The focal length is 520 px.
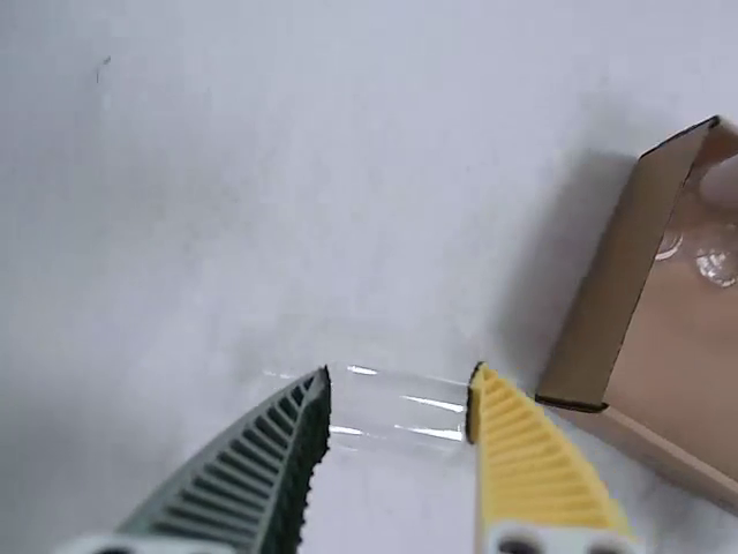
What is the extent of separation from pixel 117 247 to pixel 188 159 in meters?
0.050

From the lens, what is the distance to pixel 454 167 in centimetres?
27.1

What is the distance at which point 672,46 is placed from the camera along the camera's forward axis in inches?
12.47

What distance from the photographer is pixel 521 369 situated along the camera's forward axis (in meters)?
0.264

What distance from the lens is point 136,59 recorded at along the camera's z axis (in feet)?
0.784

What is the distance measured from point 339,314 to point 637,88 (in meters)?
0.222

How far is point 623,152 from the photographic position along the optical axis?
297 millimetres

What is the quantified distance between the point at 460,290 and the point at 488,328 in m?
0.024

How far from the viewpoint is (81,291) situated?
0.221 meters

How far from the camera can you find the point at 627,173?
11.63 inches

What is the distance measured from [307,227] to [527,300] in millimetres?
119

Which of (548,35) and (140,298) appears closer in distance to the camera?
(140,298)

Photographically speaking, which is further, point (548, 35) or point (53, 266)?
point (548, 35)

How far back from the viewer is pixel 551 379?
252mm

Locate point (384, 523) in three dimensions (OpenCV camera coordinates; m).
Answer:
(0.006, 0.111, 0.237)

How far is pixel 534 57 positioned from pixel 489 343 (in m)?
0.163

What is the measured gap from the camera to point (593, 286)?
0.864ft

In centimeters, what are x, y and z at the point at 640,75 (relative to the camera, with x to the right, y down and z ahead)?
(15.9, -12.0, 30.8)

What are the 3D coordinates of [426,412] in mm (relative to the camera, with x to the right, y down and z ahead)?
(26, 64, 249)

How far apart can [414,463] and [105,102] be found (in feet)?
0.709
